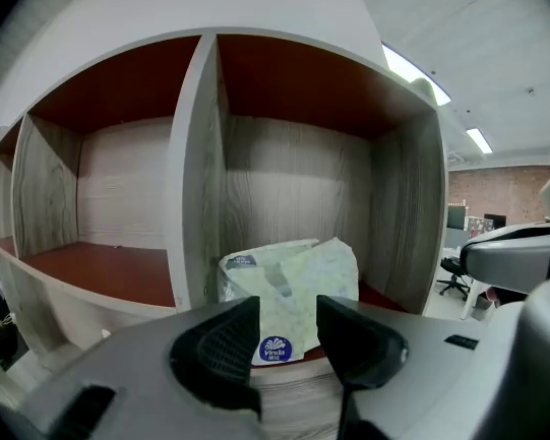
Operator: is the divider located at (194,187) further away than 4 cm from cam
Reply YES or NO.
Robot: YES
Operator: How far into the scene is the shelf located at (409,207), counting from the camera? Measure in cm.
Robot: Depth: 16.3 cm.
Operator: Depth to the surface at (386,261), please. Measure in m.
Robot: About 0.197 m.
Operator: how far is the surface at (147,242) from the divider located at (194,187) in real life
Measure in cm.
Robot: It comes to 17.9 cm.
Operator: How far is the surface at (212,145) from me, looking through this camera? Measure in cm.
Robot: Looks like 13.2 cm.
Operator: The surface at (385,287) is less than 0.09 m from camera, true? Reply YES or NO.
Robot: NO
